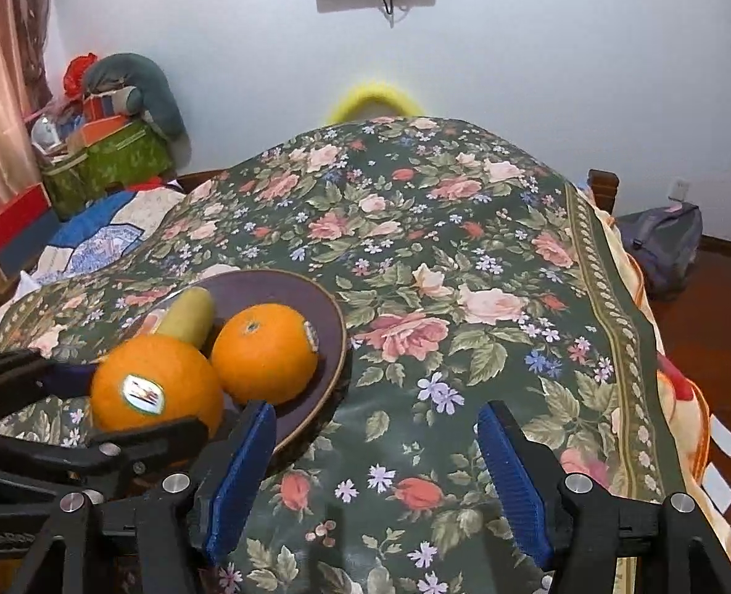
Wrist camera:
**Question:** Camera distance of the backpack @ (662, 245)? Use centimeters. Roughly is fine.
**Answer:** 95

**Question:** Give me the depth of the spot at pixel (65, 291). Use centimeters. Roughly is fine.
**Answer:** 37

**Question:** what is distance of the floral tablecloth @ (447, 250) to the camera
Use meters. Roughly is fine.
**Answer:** 0.35

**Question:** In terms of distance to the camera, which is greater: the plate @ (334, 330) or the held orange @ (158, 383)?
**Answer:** plate

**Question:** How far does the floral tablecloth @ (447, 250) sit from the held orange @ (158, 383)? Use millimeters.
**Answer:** 272

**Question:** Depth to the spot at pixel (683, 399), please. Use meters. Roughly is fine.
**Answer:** 0.25

